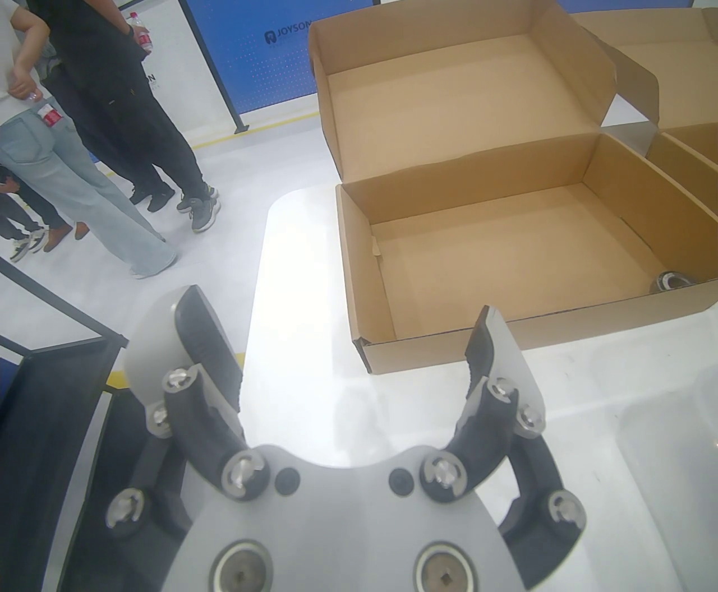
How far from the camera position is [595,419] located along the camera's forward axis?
0.627 ft

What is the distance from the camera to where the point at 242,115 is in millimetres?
2526

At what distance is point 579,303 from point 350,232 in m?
0.231

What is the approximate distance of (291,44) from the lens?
2123mm

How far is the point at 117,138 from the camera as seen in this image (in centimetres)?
142.2

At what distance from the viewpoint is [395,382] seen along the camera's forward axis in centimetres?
24.2

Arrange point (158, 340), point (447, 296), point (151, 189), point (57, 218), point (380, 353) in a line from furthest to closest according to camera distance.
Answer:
1. point (57, 218)
2. point (151, 189)
3. point (447, 296)
4. point (380, 353)
5. point (158, 340)

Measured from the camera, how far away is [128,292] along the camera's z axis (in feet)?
4.994

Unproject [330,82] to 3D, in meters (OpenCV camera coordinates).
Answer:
(-0.027, -0.309, 0.377)

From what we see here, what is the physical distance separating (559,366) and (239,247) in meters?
1.593

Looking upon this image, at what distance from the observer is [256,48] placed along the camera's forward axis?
212.2 centimetres

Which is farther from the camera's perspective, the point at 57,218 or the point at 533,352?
the point at 57,218

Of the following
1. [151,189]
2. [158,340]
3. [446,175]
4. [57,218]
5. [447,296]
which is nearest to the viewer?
[158,340]

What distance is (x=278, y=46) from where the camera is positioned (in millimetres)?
2130

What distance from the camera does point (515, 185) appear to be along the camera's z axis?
13.11 inches

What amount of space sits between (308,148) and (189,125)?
143.3 centimetres

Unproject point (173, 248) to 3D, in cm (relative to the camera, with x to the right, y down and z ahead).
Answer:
(-105.4, -28.6, 158.7)

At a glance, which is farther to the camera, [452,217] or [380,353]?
[452,217]

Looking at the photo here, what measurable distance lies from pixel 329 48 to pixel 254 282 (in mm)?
1130

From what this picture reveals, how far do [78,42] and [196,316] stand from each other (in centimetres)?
172.6

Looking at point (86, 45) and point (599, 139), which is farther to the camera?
point (86, 45)

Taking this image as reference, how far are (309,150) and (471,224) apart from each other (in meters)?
2.118

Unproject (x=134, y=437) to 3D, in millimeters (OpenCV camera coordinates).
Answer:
(-801, 530, 957)
